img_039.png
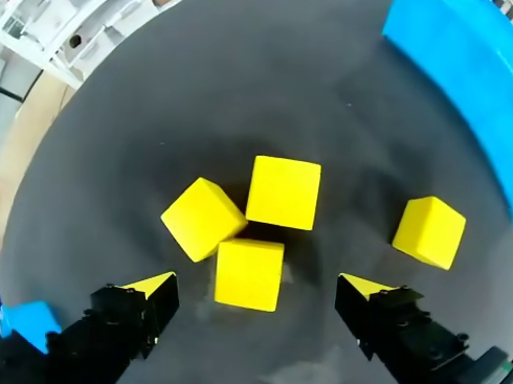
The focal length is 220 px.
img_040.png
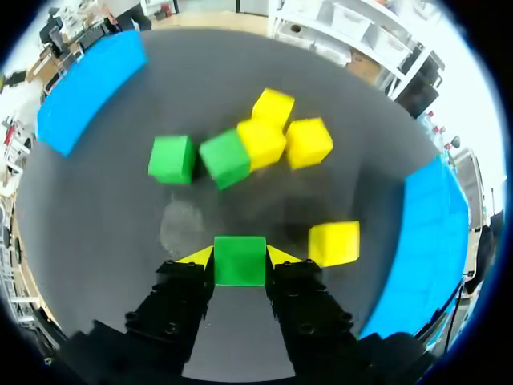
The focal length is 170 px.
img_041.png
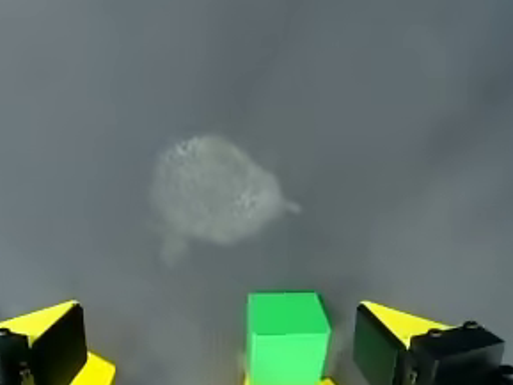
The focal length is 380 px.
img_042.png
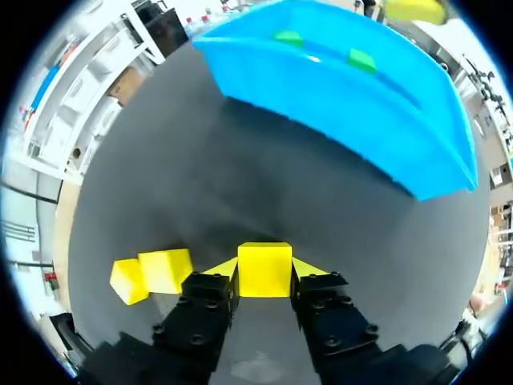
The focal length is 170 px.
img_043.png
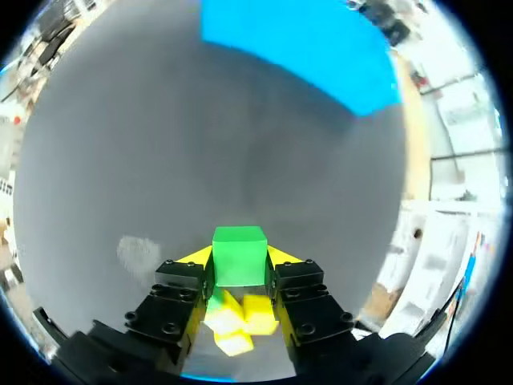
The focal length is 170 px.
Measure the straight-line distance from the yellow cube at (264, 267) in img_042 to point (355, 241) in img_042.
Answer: about 7.6 centimetres
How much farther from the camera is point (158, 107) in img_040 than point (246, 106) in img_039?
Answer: 2.8 centimetres
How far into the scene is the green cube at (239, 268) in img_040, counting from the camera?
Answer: about 9.8 centimetres
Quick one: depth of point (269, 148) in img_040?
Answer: about 12.1 centimetres
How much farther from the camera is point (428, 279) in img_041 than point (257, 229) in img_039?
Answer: 2.1 centimetres
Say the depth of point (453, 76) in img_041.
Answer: about 12.3 centimetres
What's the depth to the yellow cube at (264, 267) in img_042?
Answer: about 9.2 centimetres
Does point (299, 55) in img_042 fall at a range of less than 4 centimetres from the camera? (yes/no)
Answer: no
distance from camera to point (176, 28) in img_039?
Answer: about 15.7 centimetres
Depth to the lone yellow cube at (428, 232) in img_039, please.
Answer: about 8.4 centimetres
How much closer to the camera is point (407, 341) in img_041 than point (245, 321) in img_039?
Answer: 3.8 centimetres
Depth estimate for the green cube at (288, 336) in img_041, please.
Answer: about 12.4 centimetres
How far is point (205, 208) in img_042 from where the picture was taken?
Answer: about 12.9 centimetres
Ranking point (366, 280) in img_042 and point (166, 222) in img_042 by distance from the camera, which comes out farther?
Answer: point (166, 222) in img_042
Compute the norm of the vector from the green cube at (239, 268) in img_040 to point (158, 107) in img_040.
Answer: about 19.1 centimetres
